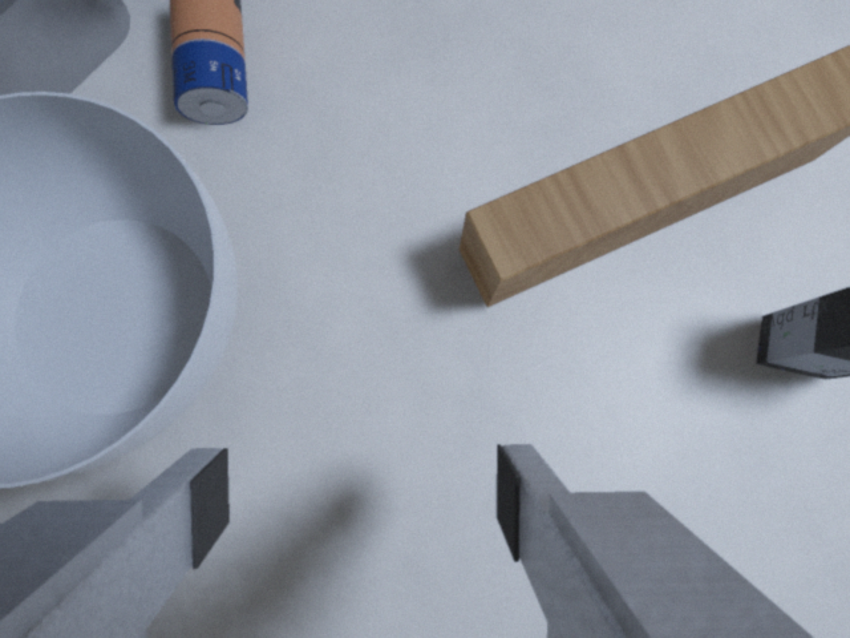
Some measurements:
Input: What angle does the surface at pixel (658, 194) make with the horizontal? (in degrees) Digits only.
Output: 0
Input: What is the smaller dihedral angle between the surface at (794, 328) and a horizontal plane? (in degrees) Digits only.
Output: 90
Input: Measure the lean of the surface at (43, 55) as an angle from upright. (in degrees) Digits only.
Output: 0
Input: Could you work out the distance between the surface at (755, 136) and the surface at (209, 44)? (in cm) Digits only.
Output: 23.6
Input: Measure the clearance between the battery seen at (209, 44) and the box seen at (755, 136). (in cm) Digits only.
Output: 12.0
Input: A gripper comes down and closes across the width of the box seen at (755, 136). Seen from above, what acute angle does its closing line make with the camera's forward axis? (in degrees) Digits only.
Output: 24
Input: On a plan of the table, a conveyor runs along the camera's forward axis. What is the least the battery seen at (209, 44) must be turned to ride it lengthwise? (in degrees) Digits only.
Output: 6
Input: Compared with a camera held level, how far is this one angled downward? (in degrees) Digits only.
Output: 79
